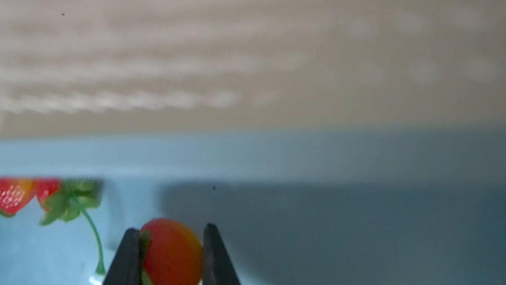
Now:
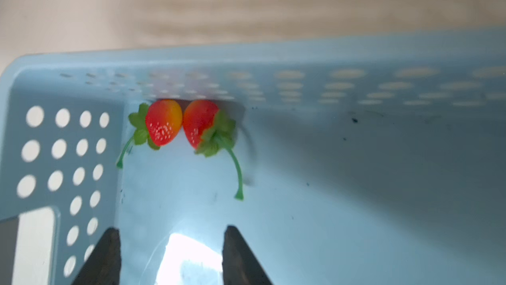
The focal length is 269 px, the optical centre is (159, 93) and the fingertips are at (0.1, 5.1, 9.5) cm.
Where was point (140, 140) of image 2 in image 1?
out of view
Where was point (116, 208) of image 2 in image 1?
out of view
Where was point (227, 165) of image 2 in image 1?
[88, 232]
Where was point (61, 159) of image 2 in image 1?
out of view
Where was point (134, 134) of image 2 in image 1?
out of view
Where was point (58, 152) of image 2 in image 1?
out of view
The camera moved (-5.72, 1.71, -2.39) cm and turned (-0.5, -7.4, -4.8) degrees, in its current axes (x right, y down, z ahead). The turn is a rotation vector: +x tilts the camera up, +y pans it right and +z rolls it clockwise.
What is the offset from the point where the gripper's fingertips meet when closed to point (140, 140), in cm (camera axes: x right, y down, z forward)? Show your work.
In image 1: out of view, so can't triangulate
Depth ≈ 16.2 cm
Right of the camera ≈ -1.2 cm
Down from the camera ≈ 2.6 cm
Offset = (right, down, depth) − fingertips = (-1.2, 2.6, 16.2) − (0.1, 5.1, 9.5) = (-1.3, -2.5, 6.7) cm
Between the fingers? no
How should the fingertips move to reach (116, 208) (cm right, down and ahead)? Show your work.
In image 1: out of view, so can't triangulate
Depth ≈ 17.9 cm
Right of the camera ≈ -2.9 cm
Down from the camera ≈ 7.2 cm
Offset = (right, down, depth) − fingertips = (-2.9, 7.2, 17.9) − (0.1, 5.1, 9.5) = (-3.0, 2.1, 8.4) cm
Between the fingers? no
